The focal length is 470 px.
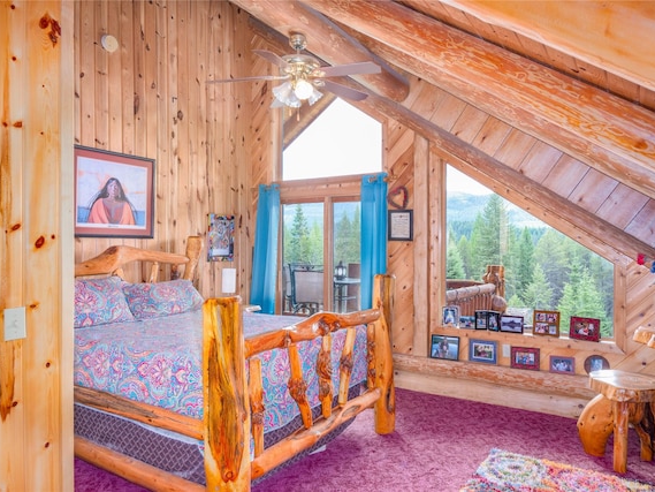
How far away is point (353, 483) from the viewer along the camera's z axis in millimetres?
2728

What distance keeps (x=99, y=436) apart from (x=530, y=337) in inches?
135

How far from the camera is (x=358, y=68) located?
296 centimetres

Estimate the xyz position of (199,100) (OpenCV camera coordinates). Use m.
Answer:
(-1.44, -1.63, 5.35)

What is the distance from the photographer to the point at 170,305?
4.21 meters

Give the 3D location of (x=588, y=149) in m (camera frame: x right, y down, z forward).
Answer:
(1.50, -0.56, 2.68)

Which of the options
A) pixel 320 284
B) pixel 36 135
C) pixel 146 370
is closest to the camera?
pixel 36 135

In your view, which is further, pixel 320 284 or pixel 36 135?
pixel 320 284

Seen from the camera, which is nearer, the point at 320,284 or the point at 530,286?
the point at 530,286

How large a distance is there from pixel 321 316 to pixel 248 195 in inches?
138

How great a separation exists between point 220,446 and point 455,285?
3.16 m

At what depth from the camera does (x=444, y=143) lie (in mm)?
4439

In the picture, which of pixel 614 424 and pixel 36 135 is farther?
pixel 614 424

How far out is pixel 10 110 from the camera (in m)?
1.68

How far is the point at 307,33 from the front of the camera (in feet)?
10.8

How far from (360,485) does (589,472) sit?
1.39 metres

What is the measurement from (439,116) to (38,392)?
11.6 feet

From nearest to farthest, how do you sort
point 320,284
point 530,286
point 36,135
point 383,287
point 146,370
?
point 36,135 → point 146,370 → point 383,287 → point 530,286 → point 320,284

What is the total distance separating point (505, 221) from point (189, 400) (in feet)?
10.7

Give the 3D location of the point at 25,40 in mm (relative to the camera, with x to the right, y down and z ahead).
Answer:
(-1090, -741, 1731)

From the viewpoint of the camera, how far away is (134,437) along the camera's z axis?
2636mm

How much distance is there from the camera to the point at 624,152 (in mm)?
2045

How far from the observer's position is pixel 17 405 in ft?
5.56
